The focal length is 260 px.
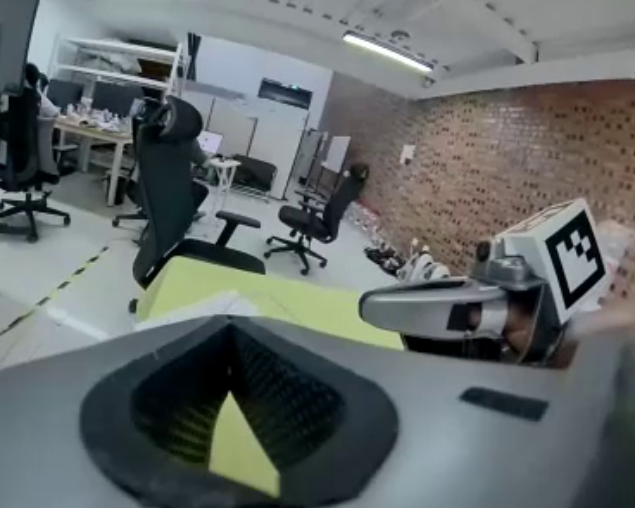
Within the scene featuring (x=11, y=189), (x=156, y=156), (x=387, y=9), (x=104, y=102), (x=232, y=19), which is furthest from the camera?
(x=232, y=19)

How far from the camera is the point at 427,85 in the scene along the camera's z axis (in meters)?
3.674

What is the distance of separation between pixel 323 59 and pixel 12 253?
4.202 m

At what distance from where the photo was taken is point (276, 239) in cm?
276.8

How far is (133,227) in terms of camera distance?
189.6 cm

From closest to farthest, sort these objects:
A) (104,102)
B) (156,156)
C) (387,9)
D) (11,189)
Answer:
(156,156) → (11,189) → (104,102) → (387,9)

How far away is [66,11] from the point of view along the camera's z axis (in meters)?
1.374

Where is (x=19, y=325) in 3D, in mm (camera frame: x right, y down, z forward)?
(-1263, 442, 704)

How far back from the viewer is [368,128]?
529.5 centimetres

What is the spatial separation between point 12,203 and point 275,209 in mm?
3401

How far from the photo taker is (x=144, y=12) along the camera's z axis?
2.109m

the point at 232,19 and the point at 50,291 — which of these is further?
the point at 232,19

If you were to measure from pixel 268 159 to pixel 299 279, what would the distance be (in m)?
2.929

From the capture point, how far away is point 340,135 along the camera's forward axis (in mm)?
5873

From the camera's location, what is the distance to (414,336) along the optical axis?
198mm

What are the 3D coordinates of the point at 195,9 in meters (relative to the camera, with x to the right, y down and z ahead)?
(-1.437, -3.331, 2.286)

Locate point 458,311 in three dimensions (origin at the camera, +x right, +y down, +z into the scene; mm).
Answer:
(97, 42, 187)

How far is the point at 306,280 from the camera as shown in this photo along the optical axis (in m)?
2.398

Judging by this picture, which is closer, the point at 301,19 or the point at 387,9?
the point at 387,9

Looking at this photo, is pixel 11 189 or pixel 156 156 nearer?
pixel 156 156

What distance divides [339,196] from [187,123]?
1.854 metres

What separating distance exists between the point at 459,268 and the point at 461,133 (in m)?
1.624

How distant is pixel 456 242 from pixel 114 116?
4.184 metres
